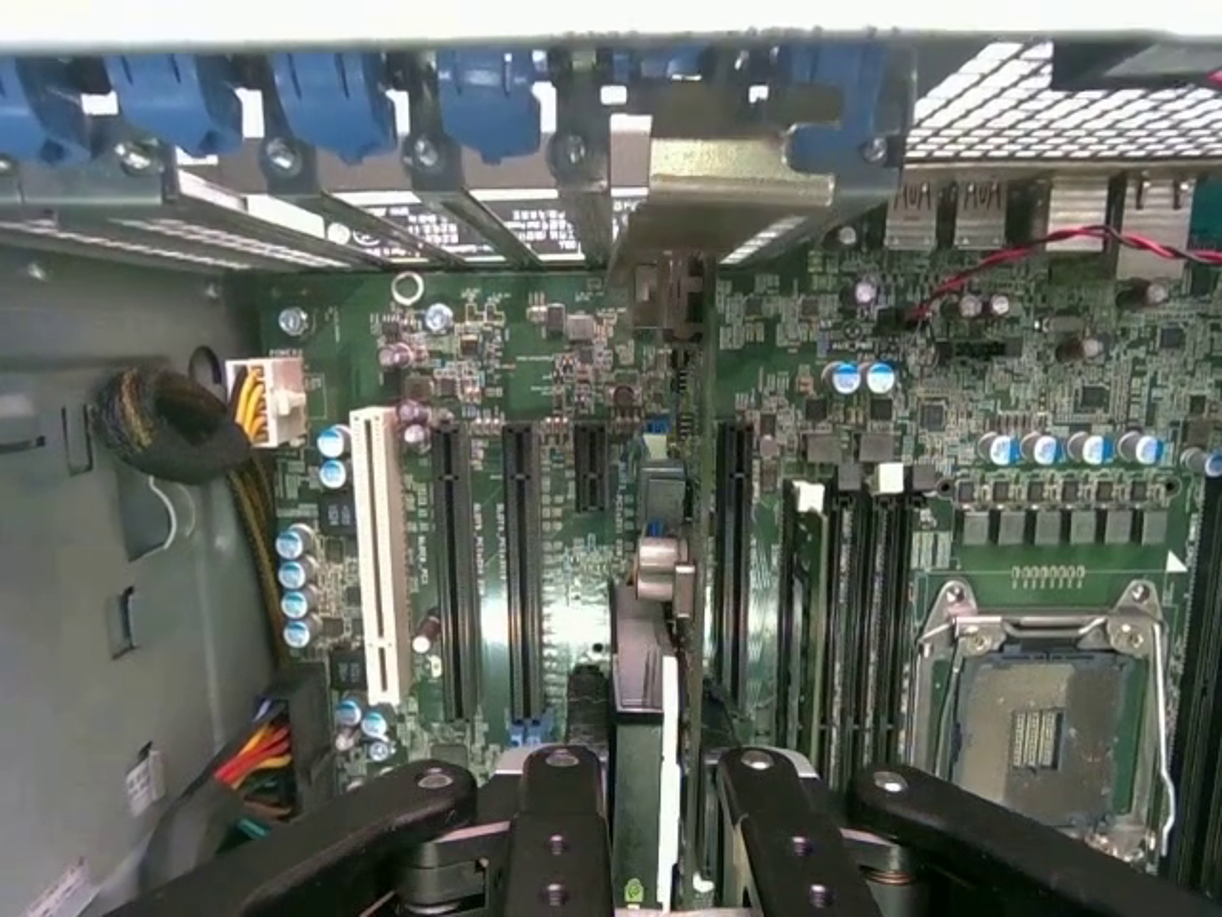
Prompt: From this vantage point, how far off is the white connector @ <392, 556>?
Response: 0.213 metres

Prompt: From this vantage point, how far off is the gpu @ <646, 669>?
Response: 0.138 metres

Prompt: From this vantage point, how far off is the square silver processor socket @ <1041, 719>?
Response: 0.229 metres

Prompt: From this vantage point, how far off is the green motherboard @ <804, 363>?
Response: 0.214 metres

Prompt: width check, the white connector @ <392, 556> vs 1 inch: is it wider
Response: No

